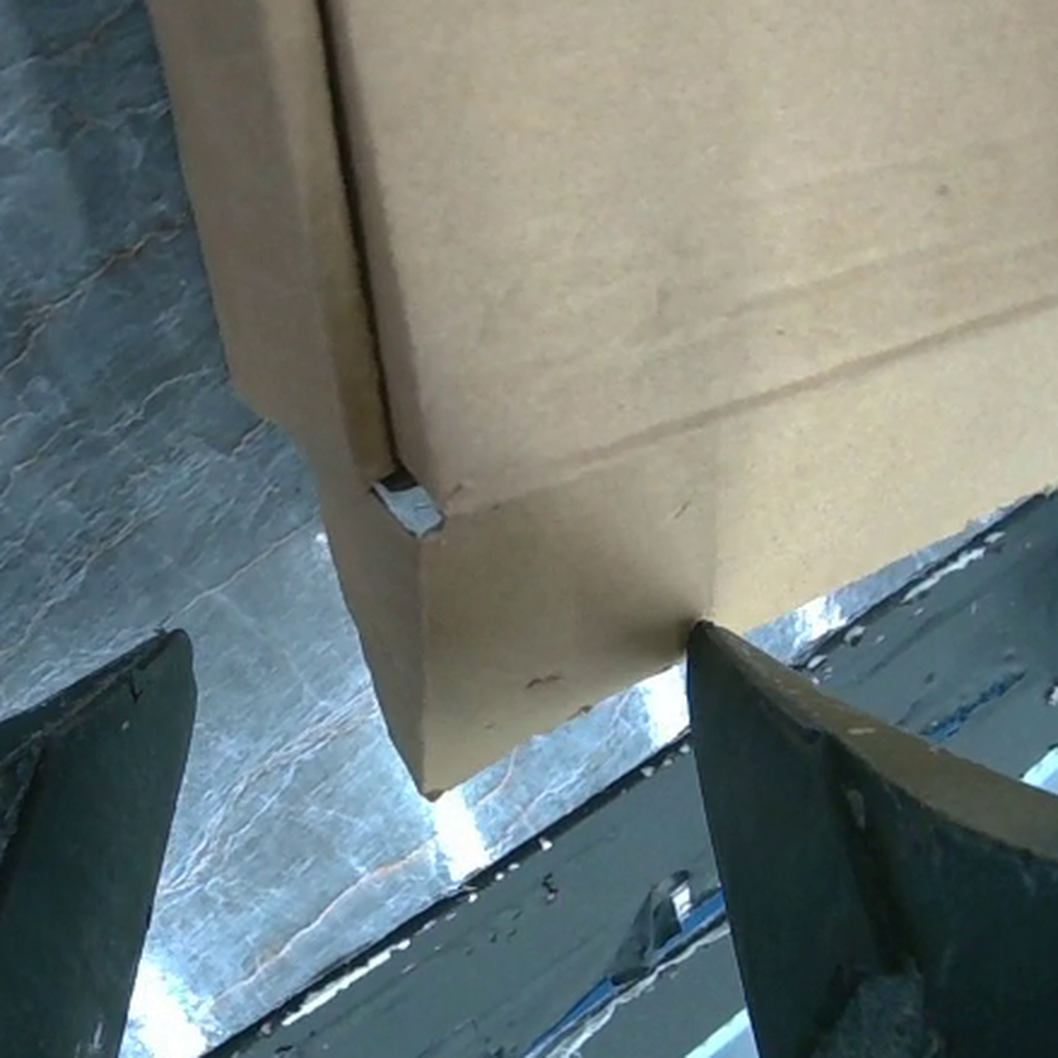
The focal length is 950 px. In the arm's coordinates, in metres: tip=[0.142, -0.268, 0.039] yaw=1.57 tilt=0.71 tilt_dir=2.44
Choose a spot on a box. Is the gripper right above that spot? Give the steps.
Box: at (729, 273)
Where the gripper would land: (436, 658)
Offset right in the picture ≈ 0.025 m
Offset up in the picture ≈ 0.060 m
Picture right, in the arm's axes = (cos(yaw), sin(yaw)) = (cos(1.57), sin(1.57)) = (0.001, 1.000)
Picture up, in the arm's axes = (-sin(yaw), cos(yaw)) = (-1.000, 0.001)
Move = offset right · picture right + offset up · picture up = 0.025 · (0.001, 1.000) + 0.060 · (-1.000, 0.001) = (-0.060, 0.025) m
New position = tip + move = (0.142, -0.268) + (-0.060, 0.025) = (0.082, -0.243) m
Distance to move = √((-0.060)² + 0.025²) = 0.065 m
Lined up (within 0.02 m)? 0.065 ≥ 0.02, so no
